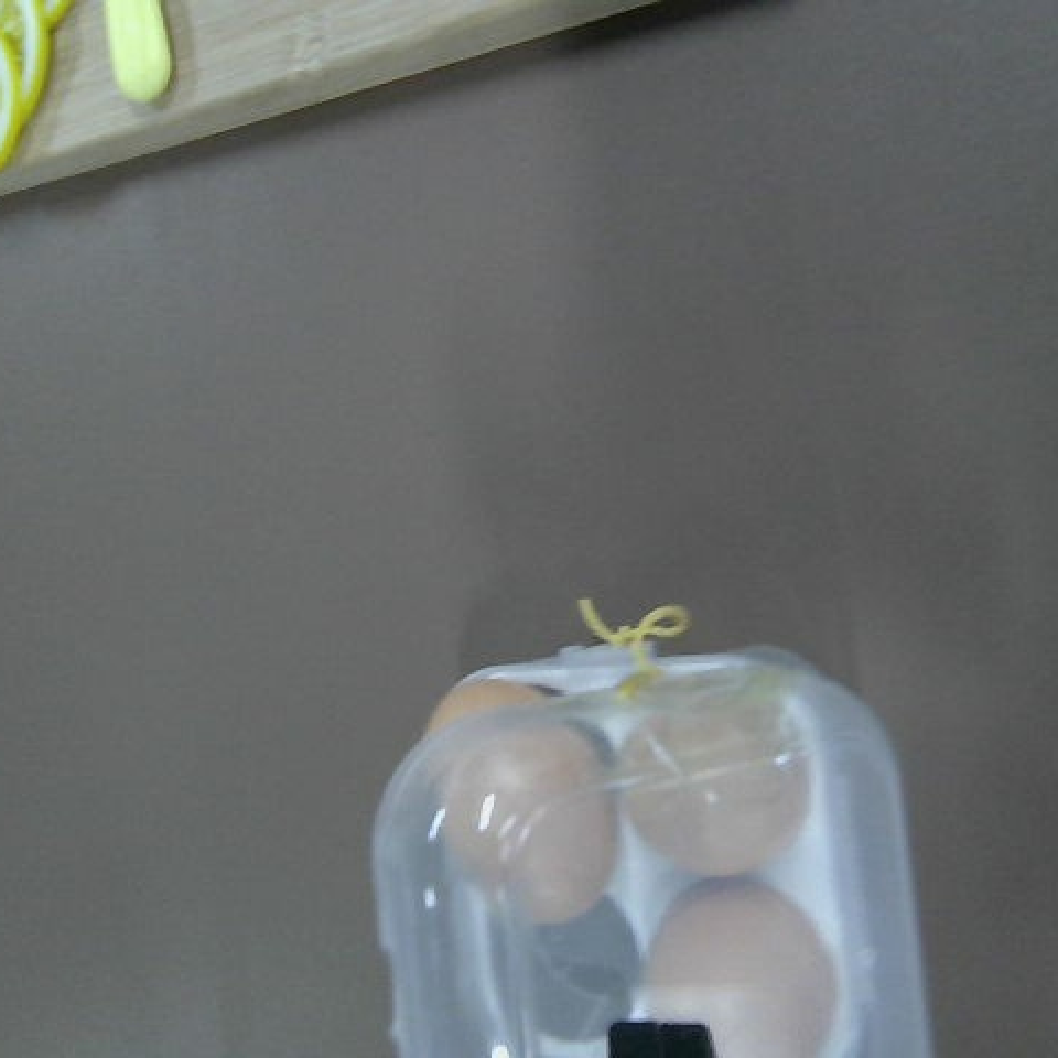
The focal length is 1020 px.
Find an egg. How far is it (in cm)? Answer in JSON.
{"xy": [737, 959], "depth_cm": 22.4}
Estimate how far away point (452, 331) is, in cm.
30.2
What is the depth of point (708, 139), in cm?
26.8
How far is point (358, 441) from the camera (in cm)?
31.8
